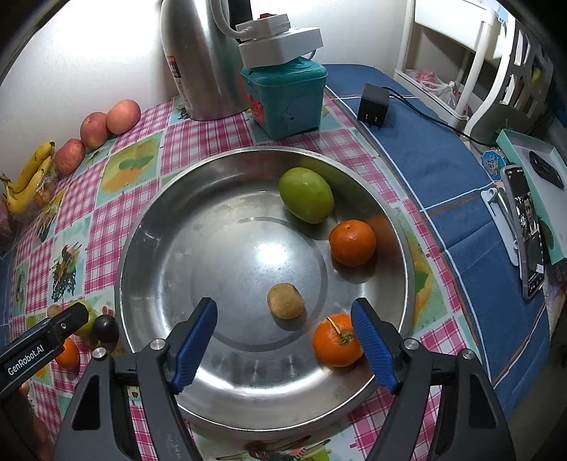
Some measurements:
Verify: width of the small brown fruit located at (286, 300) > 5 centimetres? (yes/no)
no

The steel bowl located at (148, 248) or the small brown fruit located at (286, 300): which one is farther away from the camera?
the steel bowl

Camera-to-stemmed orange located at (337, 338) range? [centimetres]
12.0 centimetres

